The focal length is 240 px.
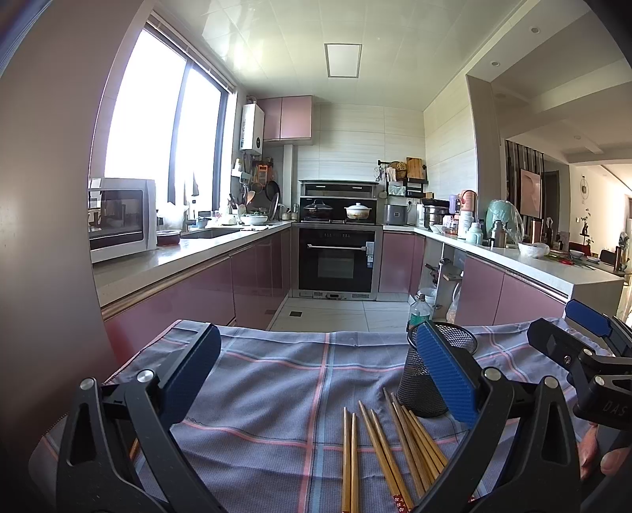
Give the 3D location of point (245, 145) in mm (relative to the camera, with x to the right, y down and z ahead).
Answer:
(-756, -1146, 2270)

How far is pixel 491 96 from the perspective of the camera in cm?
135.5

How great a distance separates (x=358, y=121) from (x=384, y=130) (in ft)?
1.141

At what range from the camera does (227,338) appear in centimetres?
39.5

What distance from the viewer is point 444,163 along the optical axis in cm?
216.6

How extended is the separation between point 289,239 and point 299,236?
106 mm

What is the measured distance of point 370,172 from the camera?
109.43 inches

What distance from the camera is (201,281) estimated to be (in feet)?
2.629

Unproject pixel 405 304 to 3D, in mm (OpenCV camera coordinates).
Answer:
(920, 516, 2397)

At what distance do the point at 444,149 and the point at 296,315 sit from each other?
2.217 m

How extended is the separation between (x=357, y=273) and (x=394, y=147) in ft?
5.339

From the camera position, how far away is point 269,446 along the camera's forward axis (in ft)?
0.627

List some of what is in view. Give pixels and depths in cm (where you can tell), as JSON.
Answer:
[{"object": "oven", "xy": [336, 263], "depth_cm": 246.4}, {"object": "grey-blue checked cloth", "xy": [277, 395], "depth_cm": 27.1}, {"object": "upright black mesh cup", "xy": [423, 379]}]

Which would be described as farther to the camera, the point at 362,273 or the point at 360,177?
the point at 360,177

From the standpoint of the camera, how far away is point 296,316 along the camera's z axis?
6.966 ft

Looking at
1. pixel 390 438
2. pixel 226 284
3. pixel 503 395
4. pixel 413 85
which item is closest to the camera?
pixel 503 395

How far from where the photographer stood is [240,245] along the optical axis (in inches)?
47.28

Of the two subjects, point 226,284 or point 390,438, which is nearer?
point 390,438
